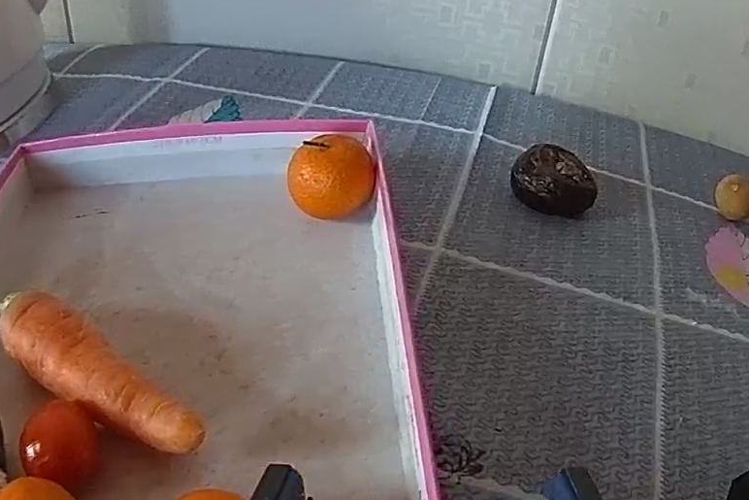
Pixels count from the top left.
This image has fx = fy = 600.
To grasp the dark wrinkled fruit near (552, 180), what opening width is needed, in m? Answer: 0.044m.
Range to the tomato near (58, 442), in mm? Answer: 156mm.
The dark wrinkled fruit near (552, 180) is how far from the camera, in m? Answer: 0.276m.
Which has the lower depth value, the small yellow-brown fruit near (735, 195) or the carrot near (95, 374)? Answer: The carrot.
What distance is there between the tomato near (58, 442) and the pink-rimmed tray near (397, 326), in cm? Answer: 11.7cm.
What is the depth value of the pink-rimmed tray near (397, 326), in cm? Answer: 19.9cm.
